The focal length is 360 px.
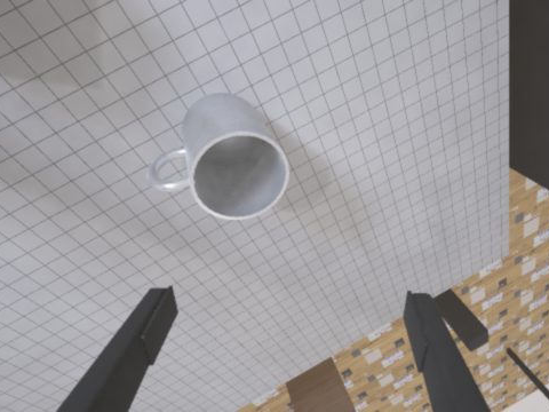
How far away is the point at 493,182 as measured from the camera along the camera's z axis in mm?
549

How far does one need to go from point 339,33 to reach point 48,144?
0.303 m

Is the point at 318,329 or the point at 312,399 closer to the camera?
the point at 318,329

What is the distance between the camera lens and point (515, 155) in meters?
0.797

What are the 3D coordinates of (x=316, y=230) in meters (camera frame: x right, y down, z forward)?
(0.061, 0.035, 0.503)

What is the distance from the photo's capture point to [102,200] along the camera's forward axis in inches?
15.75

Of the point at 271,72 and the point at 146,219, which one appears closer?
the point at 271,72

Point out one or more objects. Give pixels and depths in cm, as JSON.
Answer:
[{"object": "mug", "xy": [230, 164], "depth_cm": 41.0}]

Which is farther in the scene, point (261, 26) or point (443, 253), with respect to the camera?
point (443, 253)

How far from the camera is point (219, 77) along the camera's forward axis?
0.360 meters

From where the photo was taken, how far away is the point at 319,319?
61.8 cm

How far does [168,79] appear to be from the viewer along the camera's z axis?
1.150 ft

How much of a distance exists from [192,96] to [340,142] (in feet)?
0.589

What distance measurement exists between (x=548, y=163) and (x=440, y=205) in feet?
1.215

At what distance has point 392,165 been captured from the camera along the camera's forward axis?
0.476 meters

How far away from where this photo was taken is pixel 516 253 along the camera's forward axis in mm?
1939

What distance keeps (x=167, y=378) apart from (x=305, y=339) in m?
0.234

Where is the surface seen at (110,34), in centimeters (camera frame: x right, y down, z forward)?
(-13.9, -14.6, 32.0)
